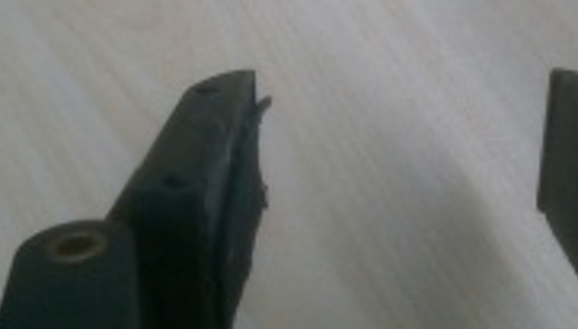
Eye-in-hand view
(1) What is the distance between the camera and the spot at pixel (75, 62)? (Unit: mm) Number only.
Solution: 144
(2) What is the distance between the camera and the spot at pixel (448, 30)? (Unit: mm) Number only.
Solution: 139
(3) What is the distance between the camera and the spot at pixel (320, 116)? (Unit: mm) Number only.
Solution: 137
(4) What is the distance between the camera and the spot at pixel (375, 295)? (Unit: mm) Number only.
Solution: 130
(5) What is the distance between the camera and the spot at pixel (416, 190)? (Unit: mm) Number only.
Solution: 133
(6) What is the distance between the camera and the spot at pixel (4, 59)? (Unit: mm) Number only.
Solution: 145
